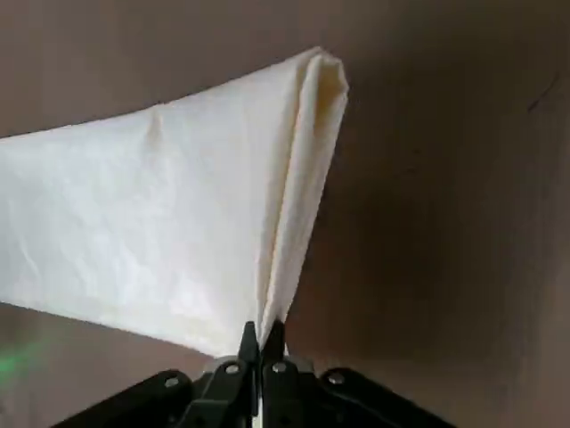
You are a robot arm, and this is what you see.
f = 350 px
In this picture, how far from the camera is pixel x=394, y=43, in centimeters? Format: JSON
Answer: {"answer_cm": 21.5}
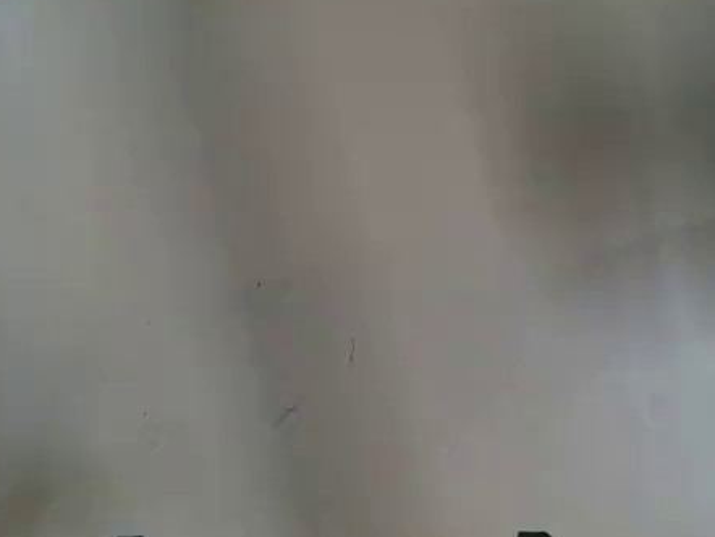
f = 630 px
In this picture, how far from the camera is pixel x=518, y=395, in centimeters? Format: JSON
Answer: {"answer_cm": 53.8}
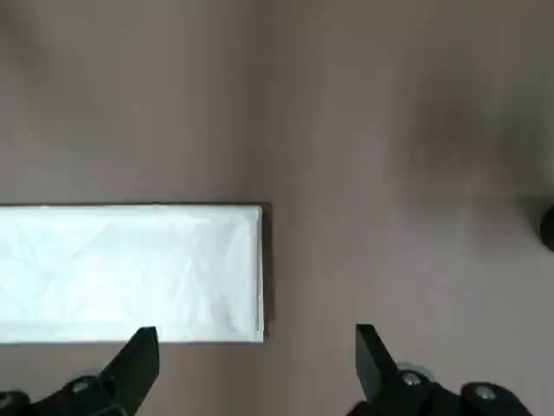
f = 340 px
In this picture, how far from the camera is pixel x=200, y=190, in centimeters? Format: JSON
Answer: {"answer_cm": 54.9}
